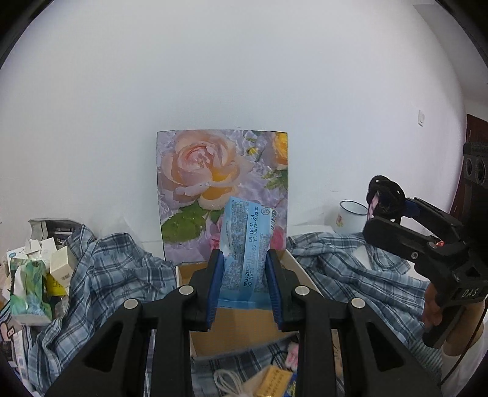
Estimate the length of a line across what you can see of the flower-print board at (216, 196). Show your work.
Physical span ≈ 29.5 cm
Endpoints: (158, 197), (287, 195)
Span in pixels = sqrt((287 - 158)^2 + (197 - 195)^2) = 129 px
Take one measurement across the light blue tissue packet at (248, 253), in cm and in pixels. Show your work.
Physical span ≈ 2.7 cm
Endpoints: (222, 252), (266, 254)
Span in pixels = sqrt((266 - 222)^2 + (254 - 252)^2) = 44 px
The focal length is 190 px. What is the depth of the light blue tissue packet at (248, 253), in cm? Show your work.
Distance = focal length * physical span / span in pixels = 190 * 2.7 / 44 = 11.7 cm
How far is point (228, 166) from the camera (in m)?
0.400
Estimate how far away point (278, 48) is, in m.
0.363
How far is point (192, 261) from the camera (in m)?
0.412
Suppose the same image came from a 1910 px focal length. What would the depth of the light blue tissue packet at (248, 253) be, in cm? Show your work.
Distance = focal length * physical span / span in pixels = 1910 * 2.7 / 44 = 117.2 cm
